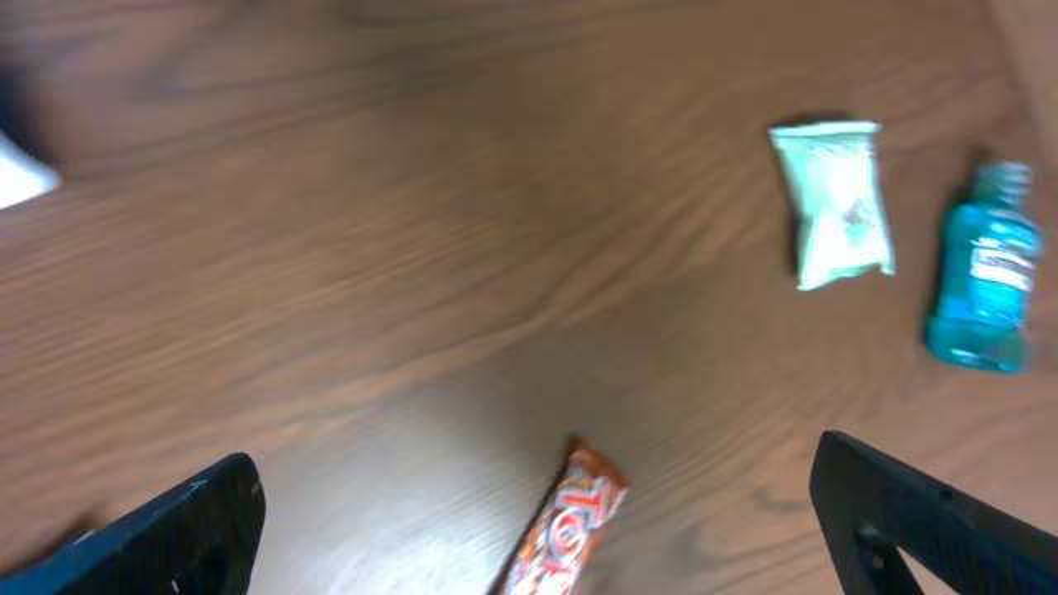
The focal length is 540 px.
Input: Which of the candy bar and the blue bottle is the camera farther from?
Output: The blue bottle
